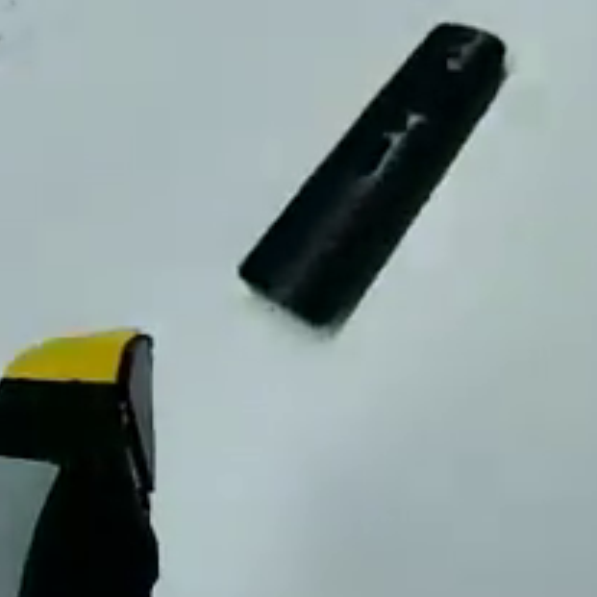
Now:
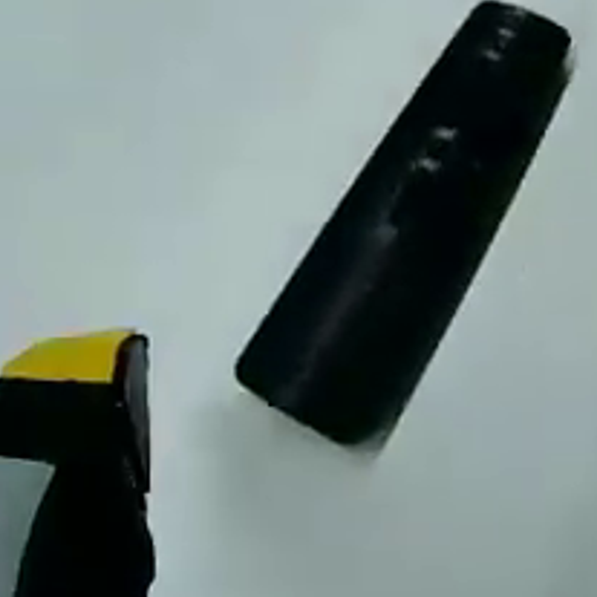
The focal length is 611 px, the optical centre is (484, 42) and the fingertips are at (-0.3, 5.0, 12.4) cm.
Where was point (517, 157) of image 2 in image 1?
[455, 139]
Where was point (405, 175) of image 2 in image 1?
[373, 154]
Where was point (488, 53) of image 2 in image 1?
[449, 64]
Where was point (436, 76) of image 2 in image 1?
[398, 82]
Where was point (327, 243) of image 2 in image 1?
[294, 214]
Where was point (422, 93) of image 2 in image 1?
[384, 96]
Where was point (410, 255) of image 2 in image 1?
[367, 210]
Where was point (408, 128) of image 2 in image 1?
[377, 122]
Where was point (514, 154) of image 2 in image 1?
[453, 137]
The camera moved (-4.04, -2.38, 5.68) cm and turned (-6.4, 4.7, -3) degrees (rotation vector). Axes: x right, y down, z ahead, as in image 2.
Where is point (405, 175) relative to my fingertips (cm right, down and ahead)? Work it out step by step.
In image 1: (373, 154)
Lens distortion: small
Corrected for the turn = (373, 154) rotated by (6.4, -4.7, 3) degrees = (318, 79)
Parallax in y = 79 − 175 = -96 px
Pixels from centre = 79 − 42 = 37 px
Depth = (focal length × move down − pixels from centre × move ahead) ÷ parallax = (611 × (-2.38) − 37 × 5.68) ÷ (-96) = (-1454.18 − 210.16) ÷ (-96) = -1664.34 ÷ (-96) = 17.3 cm
Right of the camera = (x − centre x) × depth ÷ focal length = (405 − 484) × 17.3 ÷ 611 = -2.2 cm
Down from the camera = (y − centre y) × depth ÷ focal length = (175 − 42) × 17.3 ÷ 611 = 3.8 cm
From the fingertips = (right, down, depth) − fingertips = (-2.2, 3.8, 17.3) − (-0.3, 5.0, 12.4) = (-1.9, -1.2, 4.9) cm
Is that point where the fingertips would close? no
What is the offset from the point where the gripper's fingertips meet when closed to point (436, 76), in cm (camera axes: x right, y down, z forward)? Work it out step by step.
In image 1: (398, 82)
Lens distortion: small
Corrected for the turn = (398, 82) rotated by (6.4, -4.7, 3) degrees = (346, 8)
Parallax in x = 346 − 436 = -90 px
Pixels from centre = 346 − 484 = -138 px
Depth = (focal length × move right − pixels from centre × move ahead) ÷ parallax = (611 × (-4.04) − (-138) × 5.68) ÷ (-90) = (-2468.44 − (-783.84)) ÷ (-90) = -1684.6 ÷ (-90) = 18.7 cm
Right of the camera = (x − centre x) × depth ÷ focal length = (436 − 484) × 18.7 ÷ 611 = -1.5 cm
Down from the camera = (y − centre y) × depth ÷ focal length = (76 − 42) × 18.7 ÷ 611 = 1.0 cm
From the fingertips = (right, down, depth) − fingertips = (-1.5, 1.0, 18.7) − (-0.3, 5.0, 12.4) = (-1.2, -4.0, 6.3) cm
Is that point where the fingertips would close? no
